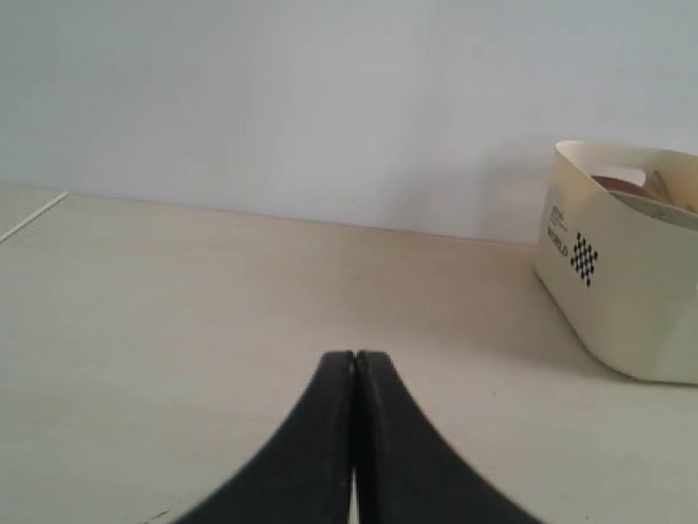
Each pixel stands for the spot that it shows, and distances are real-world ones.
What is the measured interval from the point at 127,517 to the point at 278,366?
14.9 cm

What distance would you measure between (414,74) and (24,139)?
441mm

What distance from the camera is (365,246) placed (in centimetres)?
62.5

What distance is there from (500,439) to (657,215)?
19.6 centimetres

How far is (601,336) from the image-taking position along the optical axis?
46.4cm

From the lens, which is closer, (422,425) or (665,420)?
(422,425)

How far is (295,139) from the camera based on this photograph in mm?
623

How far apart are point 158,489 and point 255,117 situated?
40.3 centimetres

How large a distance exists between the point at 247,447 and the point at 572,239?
323 mm

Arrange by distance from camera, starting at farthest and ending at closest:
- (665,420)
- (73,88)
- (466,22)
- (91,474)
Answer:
(73,88), (466,22), (665,420), (91,474)

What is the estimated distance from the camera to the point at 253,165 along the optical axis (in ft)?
2.11

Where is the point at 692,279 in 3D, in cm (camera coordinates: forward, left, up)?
(40.1, -24.1, -1.2)

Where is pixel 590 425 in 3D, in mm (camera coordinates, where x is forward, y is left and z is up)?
(410, -171, -116)

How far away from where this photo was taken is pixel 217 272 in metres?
0.55

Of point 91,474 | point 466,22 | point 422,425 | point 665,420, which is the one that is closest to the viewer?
point 422,425

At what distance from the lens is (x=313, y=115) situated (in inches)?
23.96

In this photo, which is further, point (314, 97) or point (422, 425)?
point (314, 97)

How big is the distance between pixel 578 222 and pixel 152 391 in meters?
0.36

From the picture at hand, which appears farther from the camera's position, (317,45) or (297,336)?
(317,45)

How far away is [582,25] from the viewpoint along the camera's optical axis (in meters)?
0.55

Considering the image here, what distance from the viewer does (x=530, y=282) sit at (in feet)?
1.94

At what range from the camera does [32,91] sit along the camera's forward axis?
2.023 feet

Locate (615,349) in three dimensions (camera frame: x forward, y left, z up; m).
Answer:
(0.456, -0.212, -0.069)
